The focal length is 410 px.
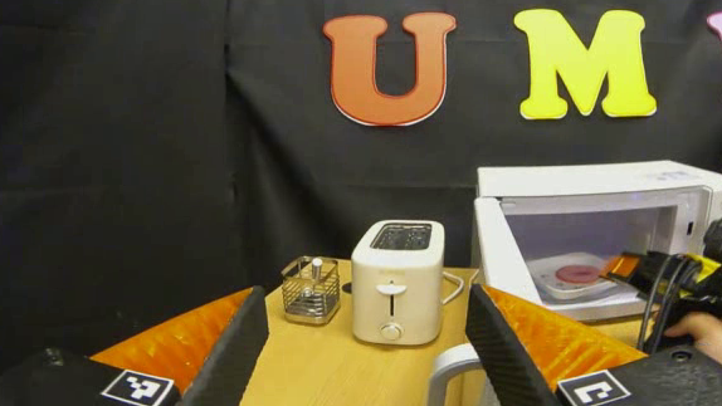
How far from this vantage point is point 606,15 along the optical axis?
74.3cm

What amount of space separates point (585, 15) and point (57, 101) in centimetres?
118.0

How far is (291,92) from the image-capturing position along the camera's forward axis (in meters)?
0.914

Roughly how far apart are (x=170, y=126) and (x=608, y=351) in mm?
883

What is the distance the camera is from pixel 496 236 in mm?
352

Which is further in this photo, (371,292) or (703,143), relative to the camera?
(703,143)

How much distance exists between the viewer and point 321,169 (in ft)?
3.099

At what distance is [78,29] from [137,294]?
634mm

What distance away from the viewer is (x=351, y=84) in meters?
0.898

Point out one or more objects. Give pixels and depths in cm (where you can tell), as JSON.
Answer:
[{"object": "cream two-slot toaster", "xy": [398, 280], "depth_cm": 50.2}, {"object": "white microwave oven", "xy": [599, 228]}, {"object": "small wire basket", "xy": [311, 289]}]

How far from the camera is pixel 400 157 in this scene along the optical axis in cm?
91.1

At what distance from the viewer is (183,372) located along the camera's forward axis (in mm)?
93

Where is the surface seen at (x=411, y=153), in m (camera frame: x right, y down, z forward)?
(0.116, -0.125, 0.905)

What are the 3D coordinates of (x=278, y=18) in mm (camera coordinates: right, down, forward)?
(-214, -512, 886)

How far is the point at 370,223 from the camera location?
3.112ft

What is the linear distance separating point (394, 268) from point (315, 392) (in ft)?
0.669

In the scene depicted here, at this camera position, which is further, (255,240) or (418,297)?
(255,240)

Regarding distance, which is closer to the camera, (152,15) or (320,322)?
(320,322)
